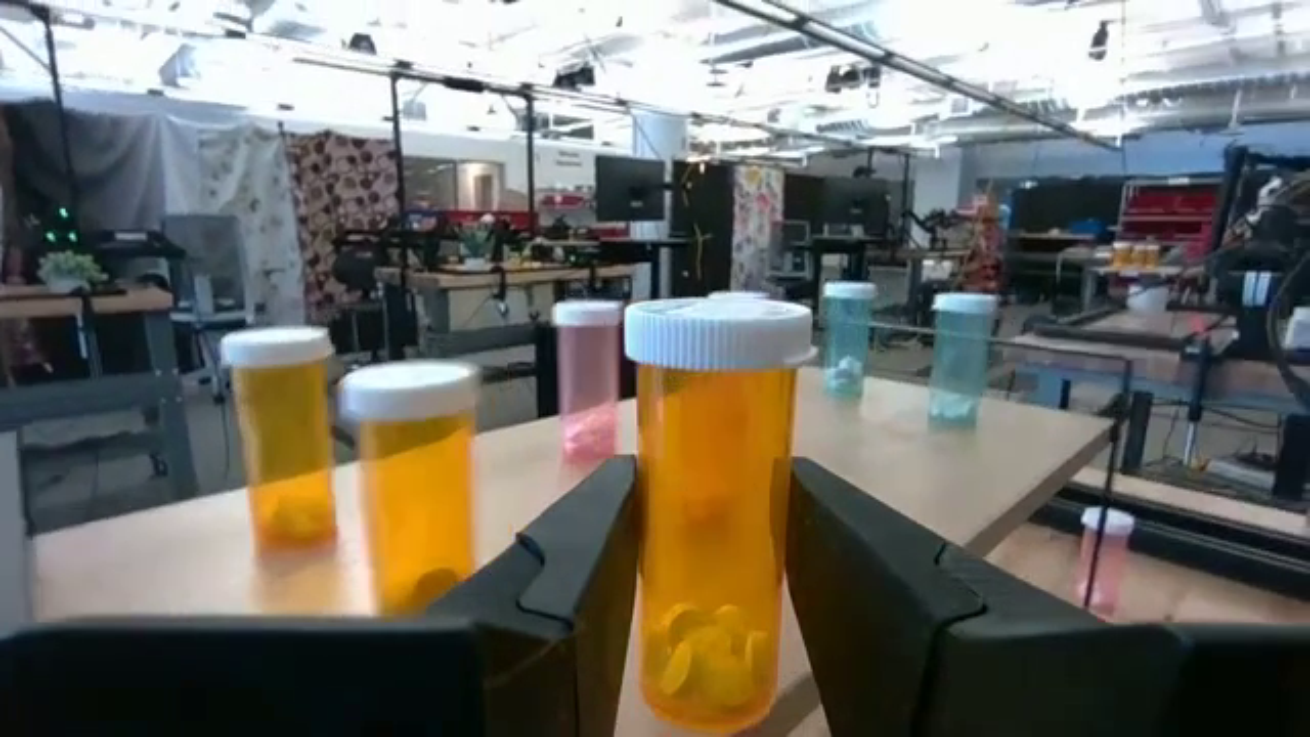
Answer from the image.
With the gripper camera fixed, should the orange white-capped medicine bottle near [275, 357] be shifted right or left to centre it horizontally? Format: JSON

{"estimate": "right"}

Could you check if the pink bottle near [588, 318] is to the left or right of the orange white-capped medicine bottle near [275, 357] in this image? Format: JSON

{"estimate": "right"}

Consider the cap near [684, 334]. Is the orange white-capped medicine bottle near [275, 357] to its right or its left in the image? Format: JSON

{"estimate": "left"}

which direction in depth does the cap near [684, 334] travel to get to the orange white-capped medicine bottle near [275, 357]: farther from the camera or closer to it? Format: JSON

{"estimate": "farther"}

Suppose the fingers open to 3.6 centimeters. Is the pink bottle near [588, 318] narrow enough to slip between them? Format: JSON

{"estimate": true}

